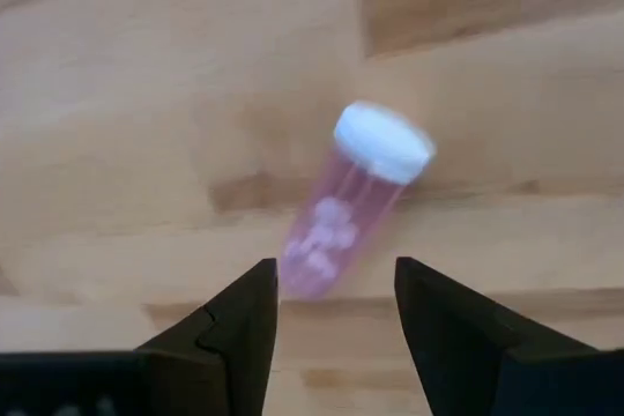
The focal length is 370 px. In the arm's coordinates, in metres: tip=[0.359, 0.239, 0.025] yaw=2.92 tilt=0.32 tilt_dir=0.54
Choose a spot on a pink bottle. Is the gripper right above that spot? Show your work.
Pink bottle: at (356, 199)
Going straight down, the gripper lands at: (352, 231)
Offset right in the image ≈ 0.000 m
Offset up in the image ≈ 0.012 m
Image right, in the arm's axes = (cos(yaw), sin(yaw)) = (cos(2.92), sin(2.92)) = (-0.976, 0.220)
Image up, in the arm's axes = (-sin(yaw), cos(yaw)) = (-0.220, -0.976)
Move = offset right × image right + offset up × image up = 0.000 × (-0.976, 0.220) + 0.012 × (-0.220, -0.976) = (-0.003, -0.012) m
Target = tip + move = (0.359, 0.239) + (-0.003, -0.012) = (0.356, 0.227) m
Distance to move = √((-0.003)² + (-0.012)²) = 0.012 m
Lined up (within 0.02 m)? 0.012 < 0.02, so yes
